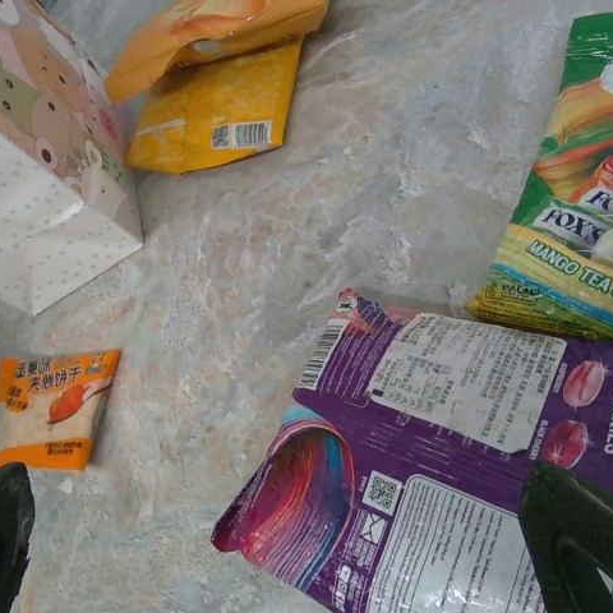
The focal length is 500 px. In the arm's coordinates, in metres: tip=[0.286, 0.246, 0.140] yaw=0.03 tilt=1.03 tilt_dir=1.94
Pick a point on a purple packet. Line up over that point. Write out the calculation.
Purple packet: at (454, 460)
Where the gripper would land: (410, 524)
Gap right in the image ≈ 0.017 m
Gap up in the image ≈ 0.020 m
Image right, in the arm's axes = (cos(yaw), sin(yaw)) = (cos(0.03), sin(0.03)) = (1.000, 0.030)
Image up, in the arm's axes = (-sin(yaw), cos(yaw)) = (-0.030, 1.000)
Move = gap right × image right + gap up × image up = 0.017 × (1.000, 0.030) + 0.020 × (-0.030, 1.000) = (0.016, 0.021) m
Goal = tip + move = (0.286, 0.246) + (0.016, 0.021) = (0.302, 0.267) m
Length of the move = √(0.016² + 0.021²) = 0.026 m
Already lined up (within 0.02 m)? 0.026 ≥ 0.02, so no
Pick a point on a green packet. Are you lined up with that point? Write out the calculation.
Green packet: at (594, 192)
Where the gripper would land: (410, 524)
Gap right in the image ≈ 0.083 m
Gap up in the image ≈ 0.115 m
Image right, in the arm's axes = (cos(yaw), sin(yaw)) = (cos(0.03), sin(0.03)) = (1.000, 0.030)
Image up, in the arm's axes = (-sin(yaw), cos(yaw)) = (-0.030, 1.000)
Move = gap right × image right + gap up × image up = 0.083 × (1.000, 0.030) + 0.115 × (-0.030, 1.000) = (0.080, 0.117) m
Goal = tip + move = (0.286, 0.246) + (0.080, 0.117) = (0.366, 0.363) m
Length of the move = √(0.080² + 0.117²) = 0.142 m
Lined up (within 0.02 m)? 0.142 ≥ 0.02, so no
